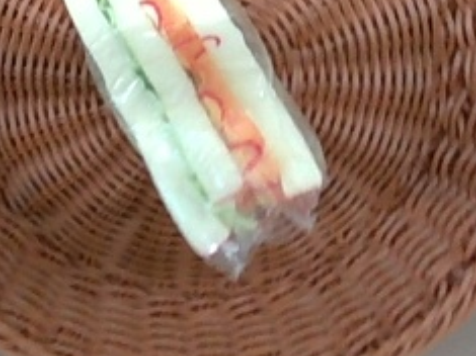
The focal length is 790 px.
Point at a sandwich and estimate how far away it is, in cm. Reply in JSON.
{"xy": [183, 104], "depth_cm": 25.7}
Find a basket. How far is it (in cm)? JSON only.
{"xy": [470, 247], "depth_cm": 32.9}
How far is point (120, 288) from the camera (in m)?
0.379
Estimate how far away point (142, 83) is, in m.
0.269
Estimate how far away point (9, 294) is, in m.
0.352
